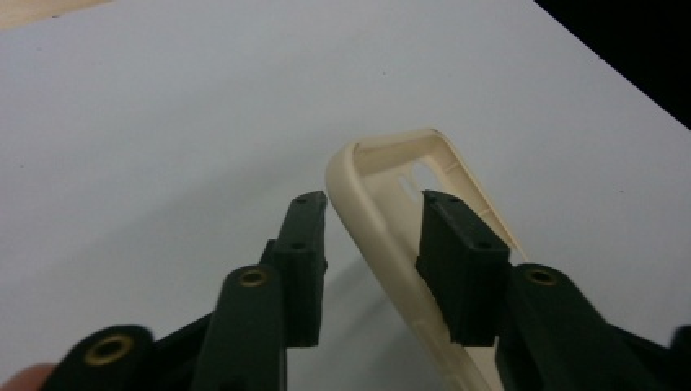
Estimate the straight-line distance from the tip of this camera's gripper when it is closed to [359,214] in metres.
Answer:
0.023

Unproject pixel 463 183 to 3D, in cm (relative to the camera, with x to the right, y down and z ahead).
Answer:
(6.1, -0.7, 18.3)

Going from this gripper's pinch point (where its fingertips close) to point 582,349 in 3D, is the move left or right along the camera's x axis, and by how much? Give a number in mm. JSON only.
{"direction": "right", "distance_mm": 26}

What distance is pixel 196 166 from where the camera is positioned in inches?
8.17

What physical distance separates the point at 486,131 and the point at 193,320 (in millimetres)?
238

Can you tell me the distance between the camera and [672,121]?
32.8cm

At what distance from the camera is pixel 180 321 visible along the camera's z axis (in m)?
0.172

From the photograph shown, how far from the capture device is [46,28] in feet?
0.729

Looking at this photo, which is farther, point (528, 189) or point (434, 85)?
point (434, 85)

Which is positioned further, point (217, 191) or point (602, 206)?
point (602, 206)

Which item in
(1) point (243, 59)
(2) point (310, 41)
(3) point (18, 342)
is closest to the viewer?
(3) point (18, 342)

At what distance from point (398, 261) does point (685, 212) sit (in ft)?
1.069

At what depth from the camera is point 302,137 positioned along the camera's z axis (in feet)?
0.766

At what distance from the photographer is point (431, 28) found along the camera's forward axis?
30.9 centimetres

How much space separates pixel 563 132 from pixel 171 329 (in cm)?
31.4

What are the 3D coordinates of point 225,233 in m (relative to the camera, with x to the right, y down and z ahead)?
(-0.066, 0.021, 0.196)

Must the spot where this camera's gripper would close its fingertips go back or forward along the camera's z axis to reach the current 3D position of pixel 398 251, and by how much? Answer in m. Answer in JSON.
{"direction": "back", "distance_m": 0.023}

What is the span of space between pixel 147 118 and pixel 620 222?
33.9 cm

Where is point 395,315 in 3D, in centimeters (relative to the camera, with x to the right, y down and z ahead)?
(2.8, 6.7, 19.9)

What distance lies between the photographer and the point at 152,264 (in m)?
0.180

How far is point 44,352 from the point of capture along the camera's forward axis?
0.154 meters

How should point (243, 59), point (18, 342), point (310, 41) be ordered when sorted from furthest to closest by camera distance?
1. point (310, 41)
2. point (243, 59)
3. point (18, 342)

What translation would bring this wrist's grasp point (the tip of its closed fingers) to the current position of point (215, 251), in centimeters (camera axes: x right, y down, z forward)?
(-7.9, 2.3, 7.7)

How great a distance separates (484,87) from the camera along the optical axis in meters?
0.294

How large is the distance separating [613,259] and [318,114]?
0.232m

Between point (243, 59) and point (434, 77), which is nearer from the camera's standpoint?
point (243, 59)

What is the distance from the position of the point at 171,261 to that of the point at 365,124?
0.493ft
